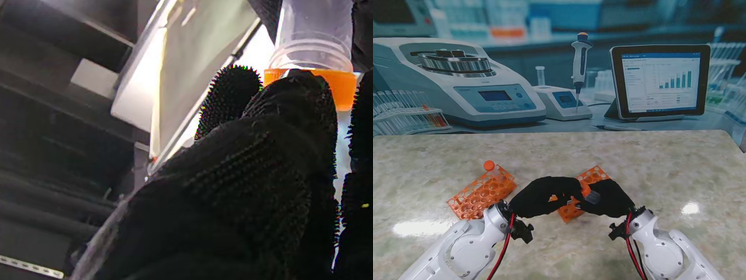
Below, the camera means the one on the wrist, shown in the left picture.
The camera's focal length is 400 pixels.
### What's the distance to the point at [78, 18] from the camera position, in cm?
454.0 cm

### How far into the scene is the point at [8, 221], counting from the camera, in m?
2.760 m

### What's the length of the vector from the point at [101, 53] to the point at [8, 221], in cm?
233.7 cm

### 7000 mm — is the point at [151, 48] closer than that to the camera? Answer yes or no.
Yes

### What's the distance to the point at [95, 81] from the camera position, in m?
4.402 m

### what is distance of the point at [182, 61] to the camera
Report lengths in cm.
194.2 cm

